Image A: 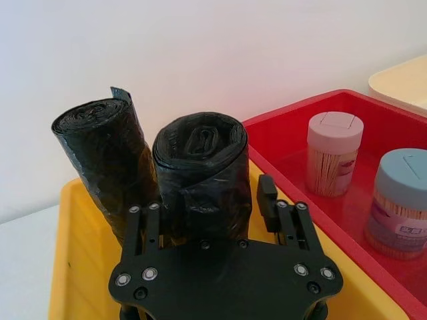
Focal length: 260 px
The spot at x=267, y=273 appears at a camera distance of 10.8 cm.
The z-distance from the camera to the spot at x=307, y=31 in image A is 38.9 cm.
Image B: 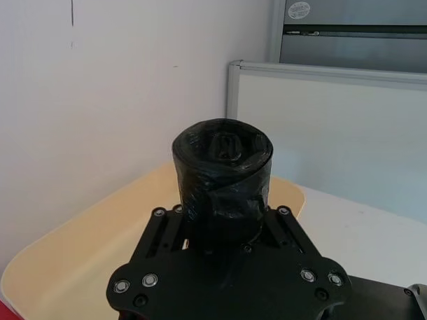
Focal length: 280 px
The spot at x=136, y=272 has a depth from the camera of 12.1 cm.
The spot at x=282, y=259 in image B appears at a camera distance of 12.6 cm.
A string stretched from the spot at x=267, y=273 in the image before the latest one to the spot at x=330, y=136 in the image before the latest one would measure 21.2 cm.
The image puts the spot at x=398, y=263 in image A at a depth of 25.2 cm.
